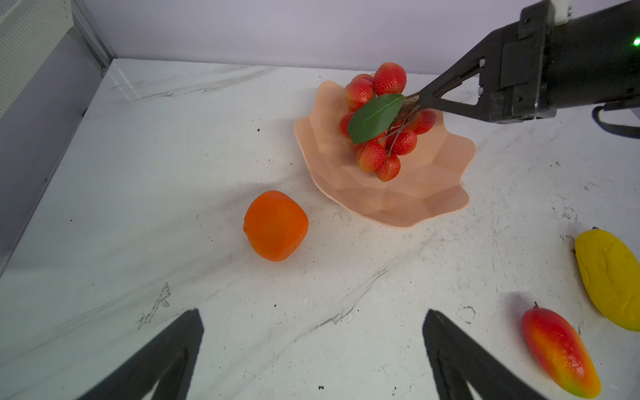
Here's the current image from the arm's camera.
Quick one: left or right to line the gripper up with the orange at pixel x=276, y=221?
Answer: left
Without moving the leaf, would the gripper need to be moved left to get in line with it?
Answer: no
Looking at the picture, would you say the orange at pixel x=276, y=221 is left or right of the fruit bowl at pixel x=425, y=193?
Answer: left
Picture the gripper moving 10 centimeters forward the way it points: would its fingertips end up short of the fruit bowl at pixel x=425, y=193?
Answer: yes
